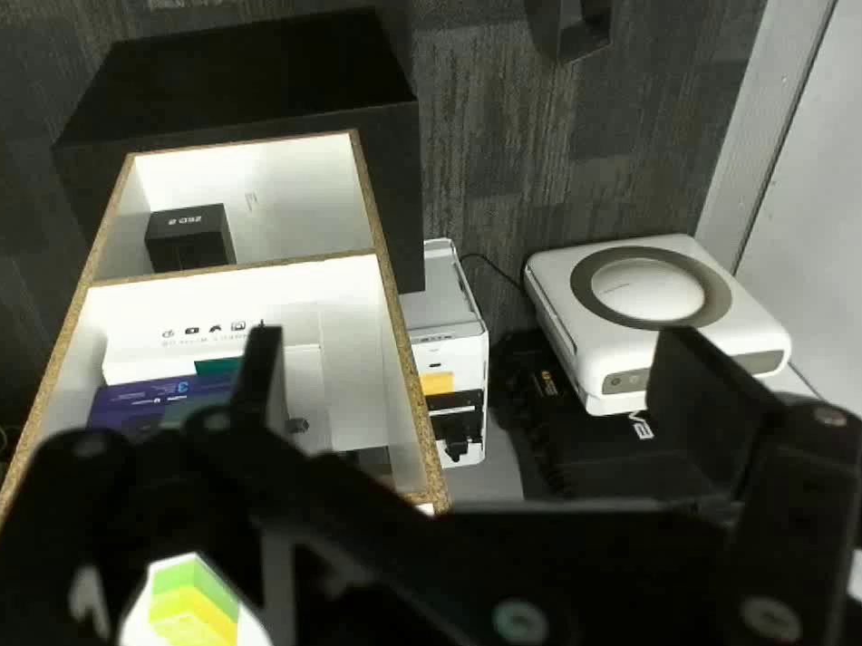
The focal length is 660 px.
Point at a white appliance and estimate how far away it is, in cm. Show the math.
Position in the image: (613, 291)
Edge pixels: (551, 341), (744, 290)
Span in pixels = sqrt((744 - 551)^2 + (341 - 290)^2) = 200 px
Real span: about 43.9 cm
Distance from the camera = focal length * real span / span in pixels = 660 * 43.9 / 200 = 144.9 cm
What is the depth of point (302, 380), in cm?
64.0
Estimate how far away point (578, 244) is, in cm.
173.9
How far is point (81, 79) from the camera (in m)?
1.317
